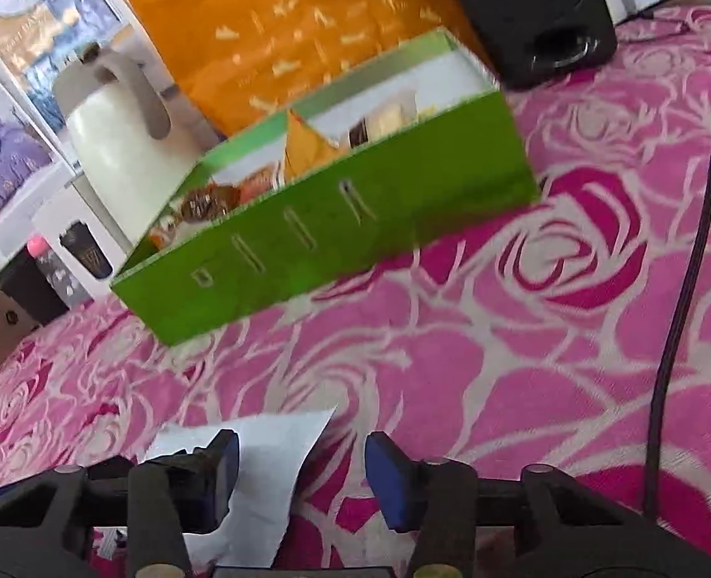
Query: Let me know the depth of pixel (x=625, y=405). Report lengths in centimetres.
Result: I'd say 12.8 centimetres.
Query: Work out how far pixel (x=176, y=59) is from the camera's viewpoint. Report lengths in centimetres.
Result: Roughly 40.8 centimetres.
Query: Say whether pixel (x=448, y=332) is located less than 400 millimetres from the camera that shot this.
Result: Yes.
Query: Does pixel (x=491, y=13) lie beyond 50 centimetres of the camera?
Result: No.
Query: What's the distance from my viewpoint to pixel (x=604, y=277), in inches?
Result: Roughly 6.9 inches from the viewpoint.
